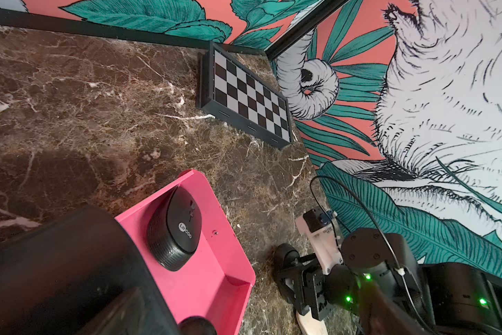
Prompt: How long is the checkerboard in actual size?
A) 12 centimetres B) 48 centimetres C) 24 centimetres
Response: C

